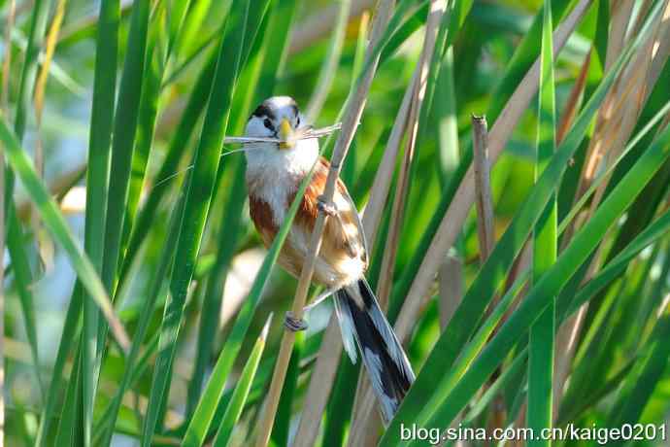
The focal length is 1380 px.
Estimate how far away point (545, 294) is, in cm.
55.0
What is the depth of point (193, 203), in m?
0.598
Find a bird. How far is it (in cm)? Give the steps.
Pixel: (334, 248)
Endpoints: (258, 108), (398, 405)
Span in the image = sqrt((398 - 258)^2 + (405 - 108)^2) = 328 px
True span ≈ 17.9 cm
Depth = focal length * true span / span in the image = 1380 * 17.9 / 328 = 75.3 cm
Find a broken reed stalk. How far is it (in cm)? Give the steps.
Pixel: (482, 185)
Endpoints: (478, 117), (491, 305)
Span in the image = sqrt((491 - 478)^2 + (305 - 117)^2) = 188 px
True span ≈ 9.0 cm
Depth = focal length * true span / span in the image = 1380 * 9.0 / 188 = 66.1 cm
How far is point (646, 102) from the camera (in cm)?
66.5
